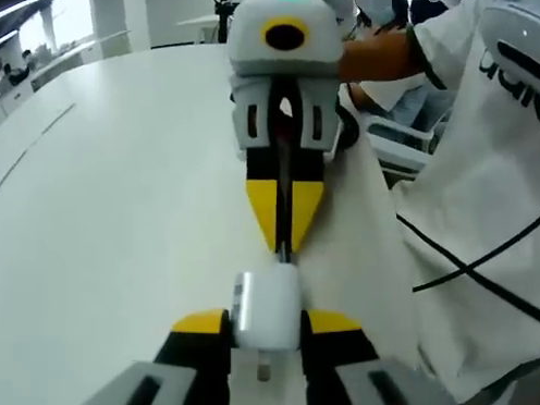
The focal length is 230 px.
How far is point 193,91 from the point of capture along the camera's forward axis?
13.32 inches

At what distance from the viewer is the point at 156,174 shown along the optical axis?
0.206 meters

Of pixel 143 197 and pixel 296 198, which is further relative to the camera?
pixel 143 197

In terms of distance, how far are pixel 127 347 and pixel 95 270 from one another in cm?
6.8

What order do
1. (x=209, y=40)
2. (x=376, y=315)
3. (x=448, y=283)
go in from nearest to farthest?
(x=376, y=315) < (x=448, y=283) < (x=209, y=40)

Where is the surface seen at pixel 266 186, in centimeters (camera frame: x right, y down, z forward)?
(-0.2, -1.0, 15.1)

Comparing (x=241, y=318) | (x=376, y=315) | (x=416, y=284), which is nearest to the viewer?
(x=241, y=318)

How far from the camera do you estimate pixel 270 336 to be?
0.091m

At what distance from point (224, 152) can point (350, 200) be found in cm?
13.4

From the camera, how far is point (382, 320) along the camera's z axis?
13.2 centimetres

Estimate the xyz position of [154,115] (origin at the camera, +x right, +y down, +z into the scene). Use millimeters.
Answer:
(-166, -125, 283)

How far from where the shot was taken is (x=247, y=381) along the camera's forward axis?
0.104 m

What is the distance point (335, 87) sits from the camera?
0.153 m

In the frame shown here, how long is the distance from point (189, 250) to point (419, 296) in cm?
26.1

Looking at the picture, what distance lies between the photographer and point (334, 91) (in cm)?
15.3

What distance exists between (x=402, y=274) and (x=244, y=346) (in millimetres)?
136

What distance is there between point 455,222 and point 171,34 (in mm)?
5547

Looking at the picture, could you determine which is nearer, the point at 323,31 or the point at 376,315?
the point at 323,31

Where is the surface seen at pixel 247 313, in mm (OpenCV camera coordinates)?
(-10, 52, 99)

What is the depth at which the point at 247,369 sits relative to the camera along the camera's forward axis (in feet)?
0.357

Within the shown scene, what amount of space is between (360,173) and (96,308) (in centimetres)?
27.0

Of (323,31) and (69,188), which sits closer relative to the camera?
(323,31)

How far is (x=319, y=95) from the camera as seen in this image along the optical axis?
15.3cm
